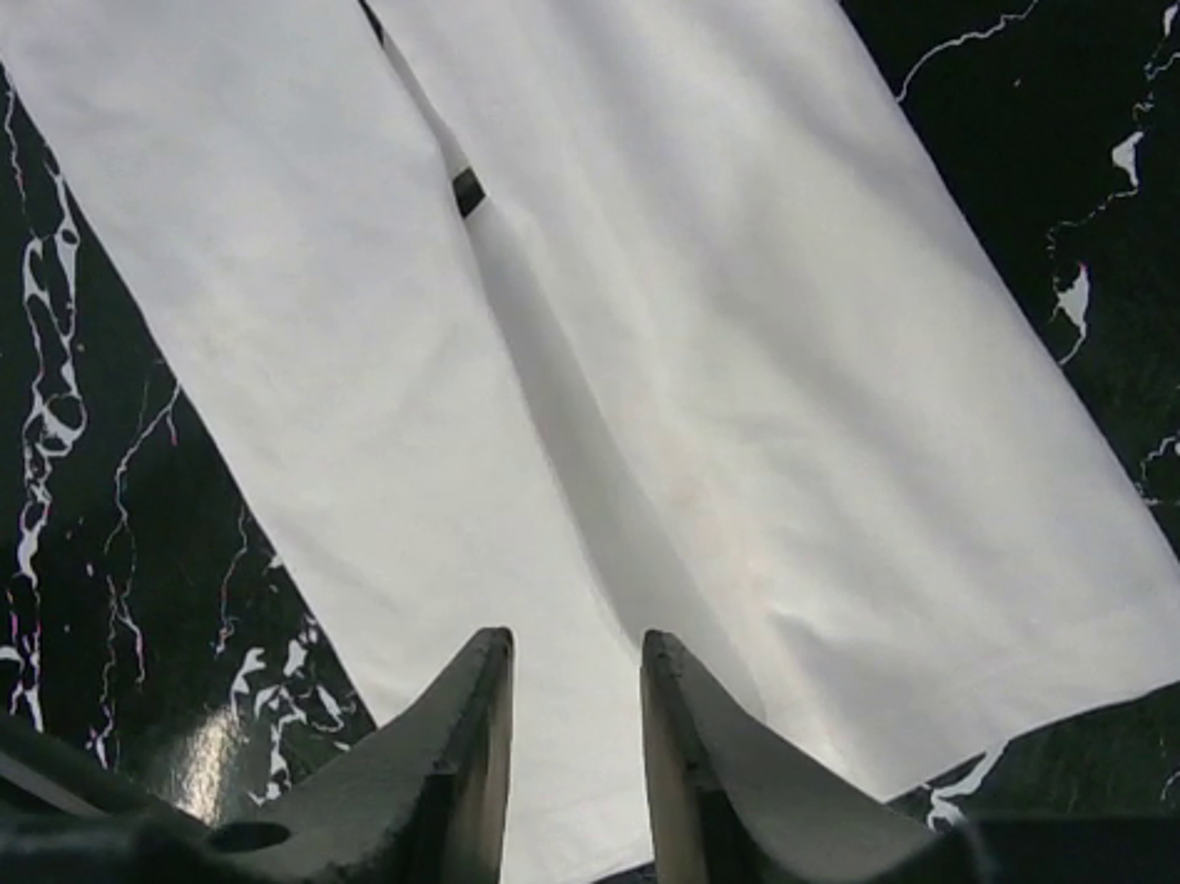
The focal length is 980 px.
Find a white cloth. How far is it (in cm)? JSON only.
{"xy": [715, 389], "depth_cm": 27.0}
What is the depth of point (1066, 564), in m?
0.250
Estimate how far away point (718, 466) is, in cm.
27.5
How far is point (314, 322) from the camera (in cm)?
30.7
